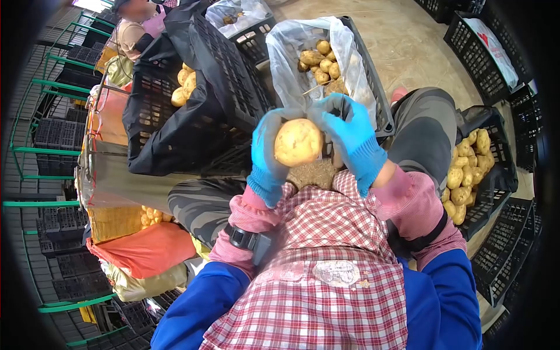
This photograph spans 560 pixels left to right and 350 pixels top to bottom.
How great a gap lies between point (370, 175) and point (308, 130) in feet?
0.346

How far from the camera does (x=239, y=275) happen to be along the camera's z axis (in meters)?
0.274

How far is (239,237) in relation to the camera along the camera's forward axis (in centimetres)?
31.5

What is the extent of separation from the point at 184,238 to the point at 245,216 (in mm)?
804

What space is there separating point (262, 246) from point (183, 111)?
0.944 feet

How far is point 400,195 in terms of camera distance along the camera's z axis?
211 mm

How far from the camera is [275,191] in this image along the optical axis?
0.325 metres

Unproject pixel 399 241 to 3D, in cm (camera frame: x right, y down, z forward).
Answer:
(23.1, 12.8, 25.5)

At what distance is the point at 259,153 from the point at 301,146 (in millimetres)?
74

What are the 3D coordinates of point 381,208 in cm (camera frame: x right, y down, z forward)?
(17.6, 6.0, 25.5)

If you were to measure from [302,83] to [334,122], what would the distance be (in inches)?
26.40

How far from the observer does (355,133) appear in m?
0.218

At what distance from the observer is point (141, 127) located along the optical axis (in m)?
0.436

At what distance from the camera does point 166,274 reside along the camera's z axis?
0.809 metres

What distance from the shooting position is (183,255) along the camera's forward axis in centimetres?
89.3

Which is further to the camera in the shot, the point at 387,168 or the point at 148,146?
the point at 148,146

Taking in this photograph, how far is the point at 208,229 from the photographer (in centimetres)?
43.8

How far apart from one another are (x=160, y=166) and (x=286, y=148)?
0.359 metres

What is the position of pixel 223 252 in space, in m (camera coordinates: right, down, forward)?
(-0.100, 0.156, 0.314)
